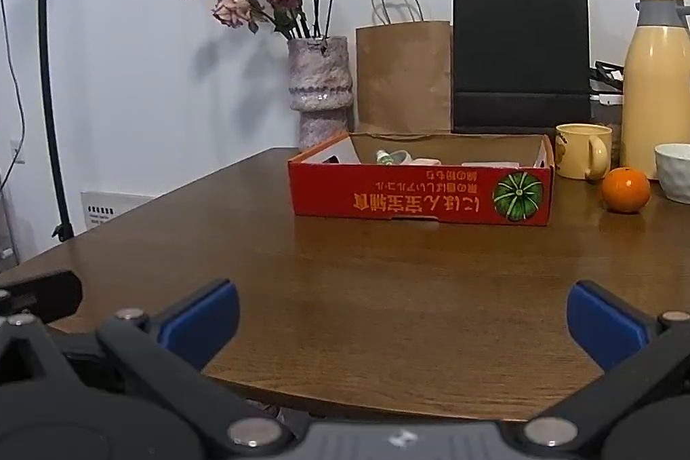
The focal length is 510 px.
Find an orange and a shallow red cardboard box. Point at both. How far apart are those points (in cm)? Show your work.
Orange: at (627, 190), depth ~ 59.1 cm
Shallow red cardboard box: at (337, 178), depth ~ 62.2 cm
Difference in the image plane ~ 36.3 cm
Depth difference = 62.2 - 59.1 = 3.1 cm
Straight-line distance = sqrt(difference in the image plane**2 + depth difference**2) = sqrt(36.3**2 + 3.1**2) = 36.4 cm
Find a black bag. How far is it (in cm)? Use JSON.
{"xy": [522, 62], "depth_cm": 89.2}
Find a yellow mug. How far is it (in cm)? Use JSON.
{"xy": [581, 144], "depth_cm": 76.6}
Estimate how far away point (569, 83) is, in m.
0.874
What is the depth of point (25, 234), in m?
1.550
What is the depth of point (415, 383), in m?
0.307
